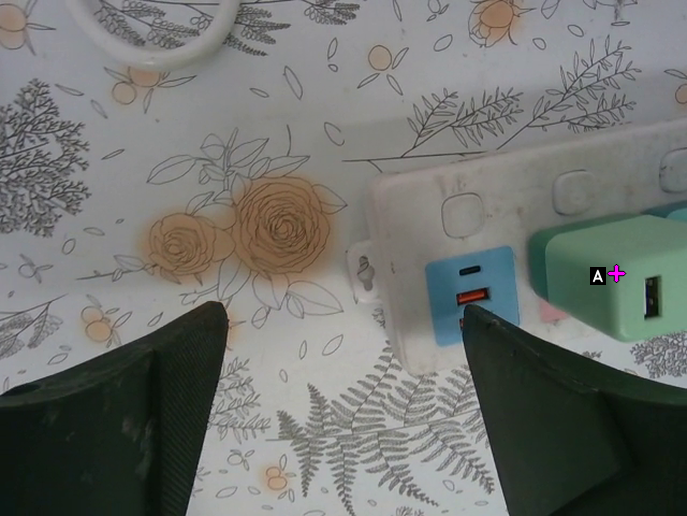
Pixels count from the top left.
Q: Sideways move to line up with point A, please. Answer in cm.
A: 7.4cm right.
